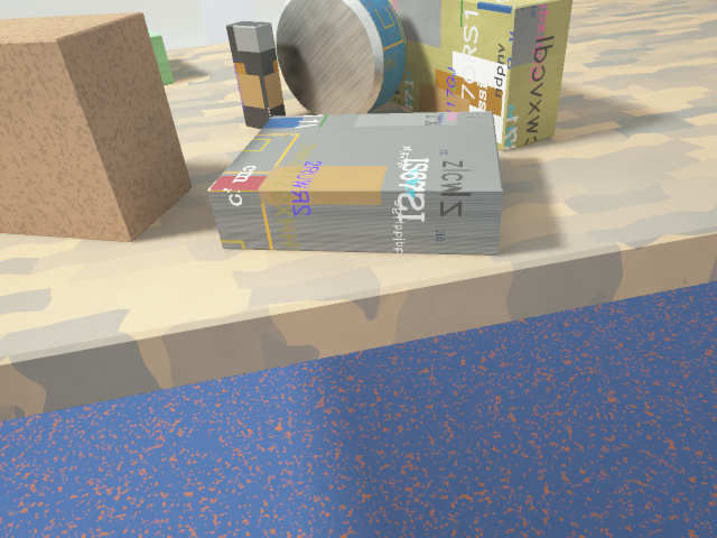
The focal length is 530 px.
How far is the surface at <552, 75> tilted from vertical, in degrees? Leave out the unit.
0

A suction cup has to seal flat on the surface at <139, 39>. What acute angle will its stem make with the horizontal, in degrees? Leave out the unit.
0

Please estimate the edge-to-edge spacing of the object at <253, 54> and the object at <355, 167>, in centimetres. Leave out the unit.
6.0

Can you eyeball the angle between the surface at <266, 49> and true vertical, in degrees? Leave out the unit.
0

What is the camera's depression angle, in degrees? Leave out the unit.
34

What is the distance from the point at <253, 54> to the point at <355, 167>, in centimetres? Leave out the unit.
15.4

